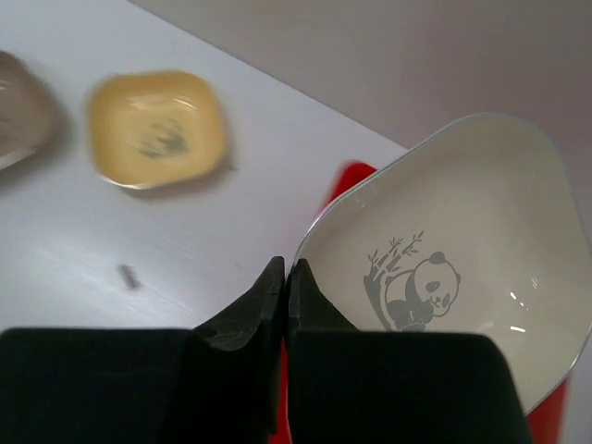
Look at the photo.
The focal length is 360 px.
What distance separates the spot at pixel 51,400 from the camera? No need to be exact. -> 3cm
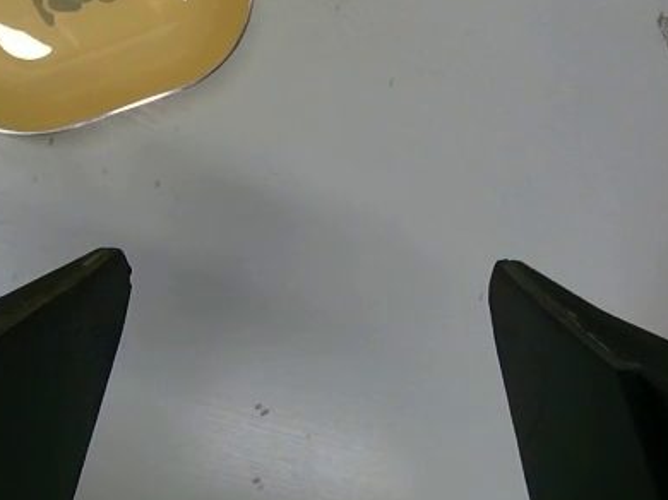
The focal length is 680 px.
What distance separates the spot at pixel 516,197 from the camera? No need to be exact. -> 40cm
